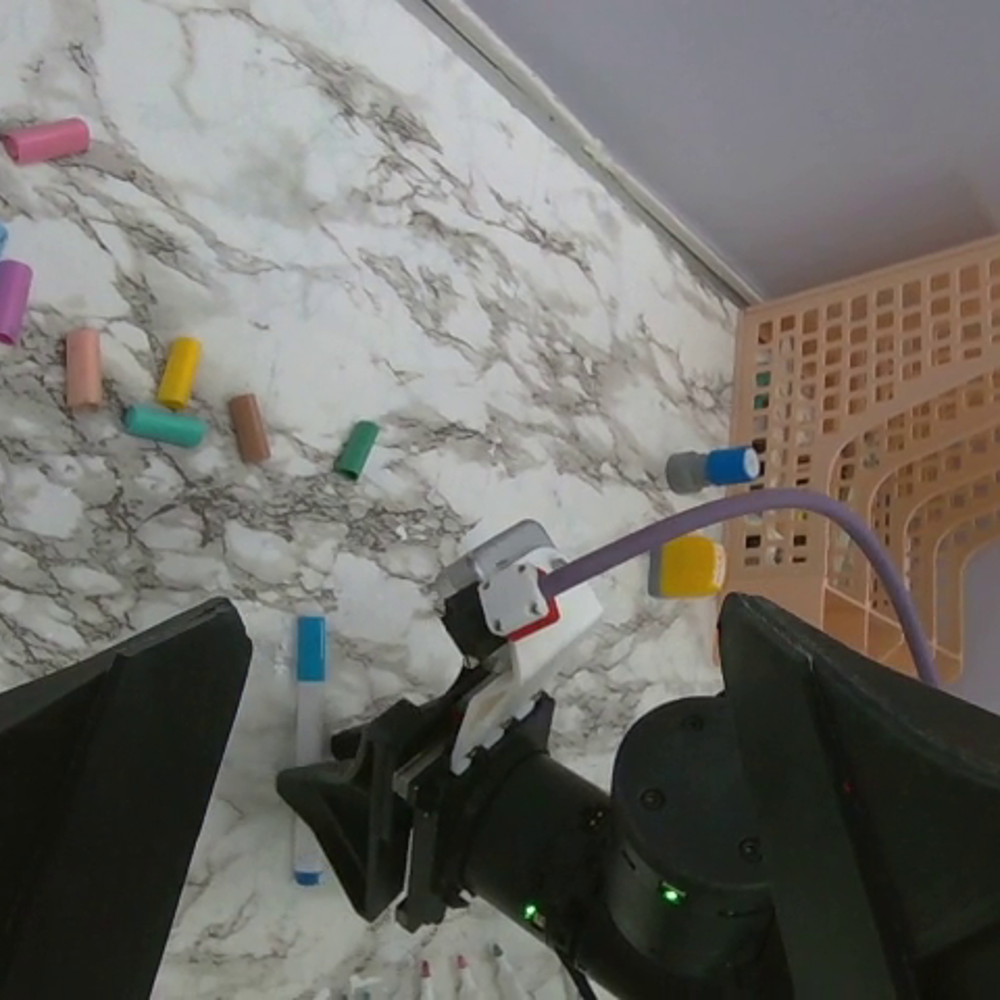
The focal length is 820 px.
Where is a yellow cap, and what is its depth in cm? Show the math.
Pixel: (182, 365)
Opposite edges: (170, 406), (190, 338)
Span in the image = √((190 − 170)² + (406 − 338)²) = 71 px
Actual span ≈ 3.2 cm
Distance = focal length × actual span / span in the image = 820 × 3.2 / 71 = 37.0 cm
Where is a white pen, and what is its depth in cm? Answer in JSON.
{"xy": [311, 630], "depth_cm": 38.8}
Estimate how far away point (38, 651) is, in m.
0.309
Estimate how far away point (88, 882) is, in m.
0.094
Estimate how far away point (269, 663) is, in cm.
37.7
